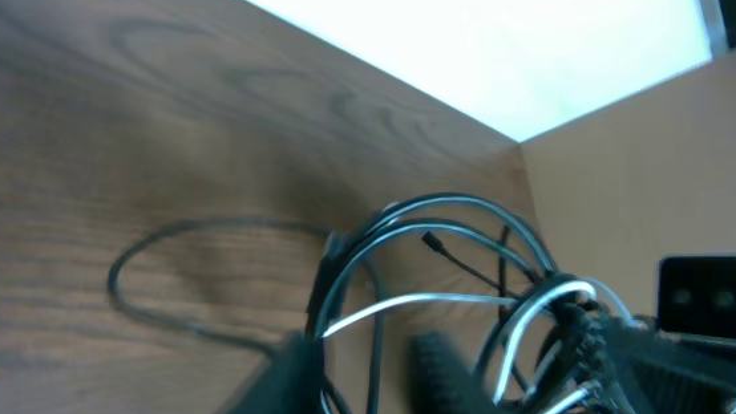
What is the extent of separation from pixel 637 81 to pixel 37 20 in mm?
847

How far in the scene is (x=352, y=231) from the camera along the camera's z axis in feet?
1.554

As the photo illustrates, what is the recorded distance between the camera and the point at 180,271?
32.3 centimetres

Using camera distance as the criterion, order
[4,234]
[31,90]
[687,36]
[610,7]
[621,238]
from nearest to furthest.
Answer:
1. [4,234]
2. [31,90]
3. [610,7]
4. [687,36]
5. [621,238]

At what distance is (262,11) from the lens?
0.470 meters

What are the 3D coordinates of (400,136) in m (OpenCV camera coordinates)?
(0.045, -0.099, 0.601)

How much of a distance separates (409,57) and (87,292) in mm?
481

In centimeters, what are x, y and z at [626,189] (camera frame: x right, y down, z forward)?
(47.1, -3.3, 78.2)

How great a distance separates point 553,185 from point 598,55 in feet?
0.955

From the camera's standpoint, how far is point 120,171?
12.25 inches

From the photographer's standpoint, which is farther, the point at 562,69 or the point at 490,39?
the point at 562,69

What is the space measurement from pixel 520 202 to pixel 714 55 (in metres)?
0.394

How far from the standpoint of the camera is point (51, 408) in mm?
245

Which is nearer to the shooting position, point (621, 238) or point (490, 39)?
point (490, 39)

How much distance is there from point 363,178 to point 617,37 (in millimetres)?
440

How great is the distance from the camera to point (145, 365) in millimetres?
287

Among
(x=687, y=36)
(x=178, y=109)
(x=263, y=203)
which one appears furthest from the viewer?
(x=687, y=36)

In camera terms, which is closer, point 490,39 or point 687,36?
point 490,39

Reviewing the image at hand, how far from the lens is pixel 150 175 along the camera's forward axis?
1.072 feet

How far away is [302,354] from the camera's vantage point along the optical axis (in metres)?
0.082

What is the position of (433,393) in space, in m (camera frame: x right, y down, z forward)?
(0.011, 0.032, 0.074)

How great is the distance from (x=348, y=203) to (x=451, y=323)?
0.703ft

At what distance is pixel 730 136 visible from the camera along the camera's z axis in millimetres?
686
